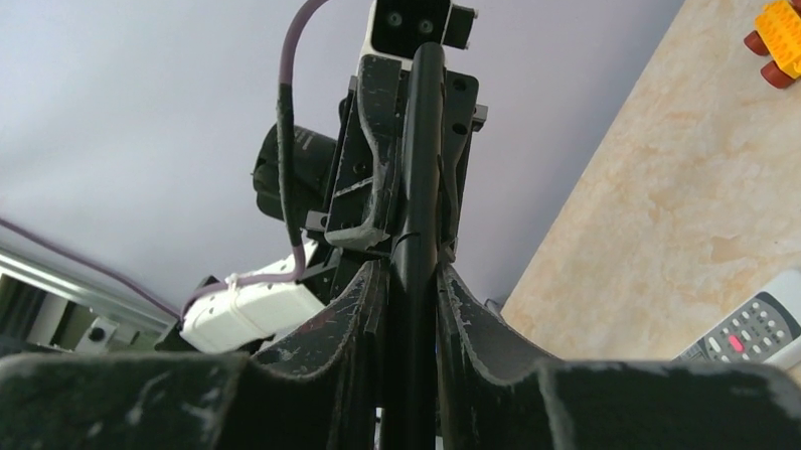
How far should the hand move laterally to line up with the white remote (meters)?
The lateral shift required before the jaws line up with the white remote is 0.258 meters right.
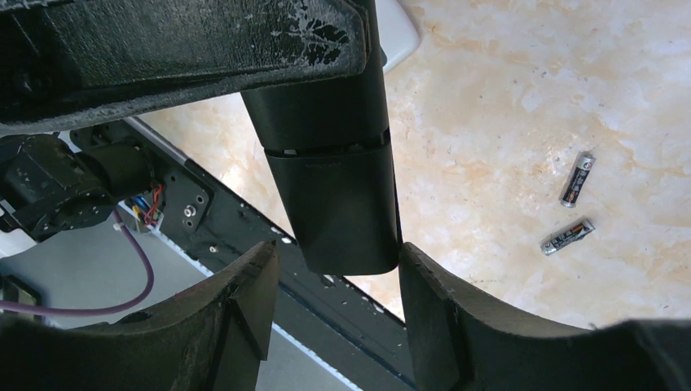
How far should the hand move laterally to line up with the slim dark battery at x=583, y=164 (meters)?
The lateral shift required before the jaws line up with the slim dark battery at x=583, y=164 is 0.185 meters right.
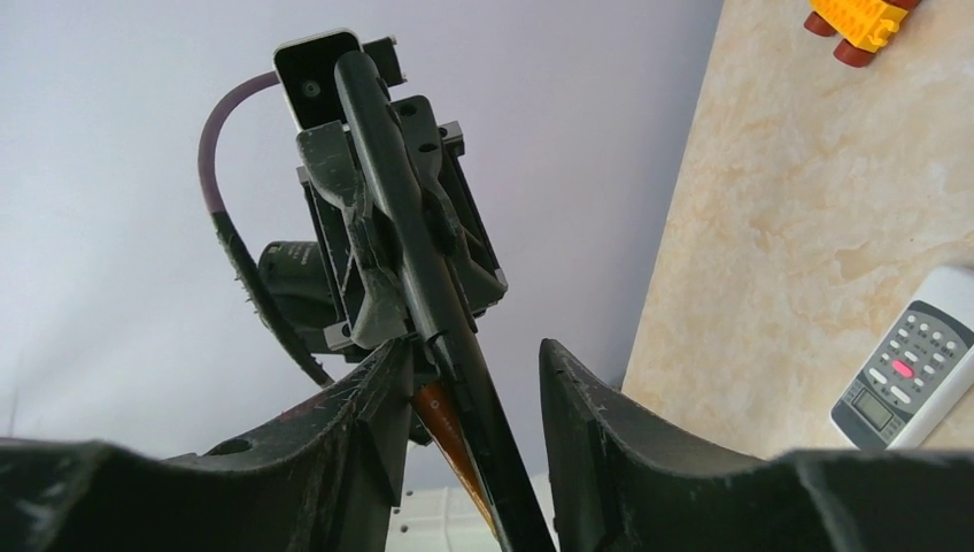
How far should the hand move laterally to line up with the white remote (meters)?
The lateral shift required before the jaws line up with the white remote is 0.270 meters right.
